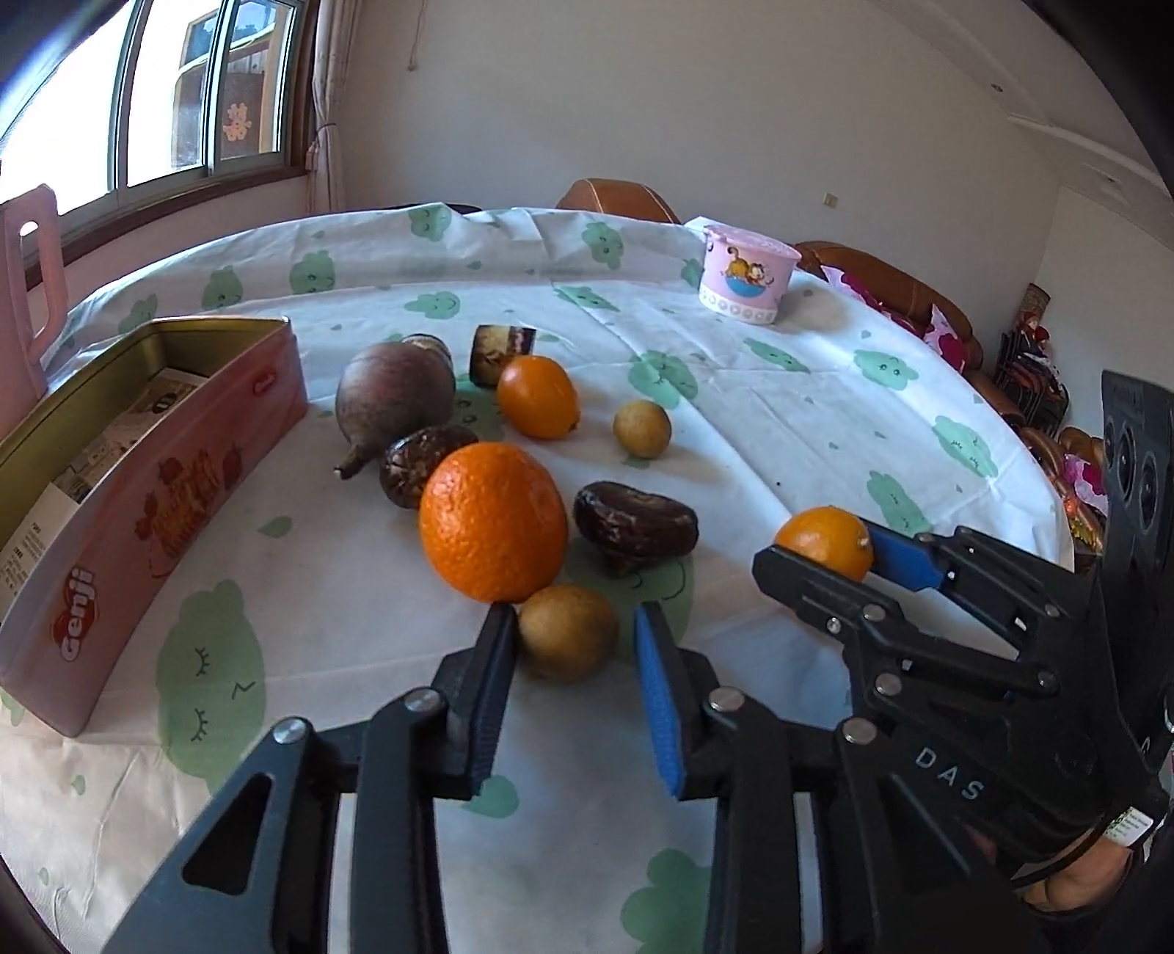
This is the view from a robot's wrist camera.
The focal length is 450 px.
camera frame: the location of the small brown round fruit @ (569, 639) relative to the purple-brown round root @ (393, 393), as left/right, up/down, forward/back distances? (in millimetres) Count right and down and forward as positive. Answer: (62, 71, -39)
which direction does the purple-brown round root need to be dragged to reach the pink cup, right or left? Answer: right
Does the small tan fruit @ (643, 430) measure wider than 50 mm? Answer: no
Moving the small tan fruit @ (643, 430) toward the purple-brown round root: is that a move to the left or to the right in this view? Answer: left
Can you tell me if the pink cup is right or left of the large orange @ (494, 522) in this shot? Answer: right
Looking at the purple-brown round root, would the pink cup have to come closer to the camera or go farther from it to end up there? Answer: closer
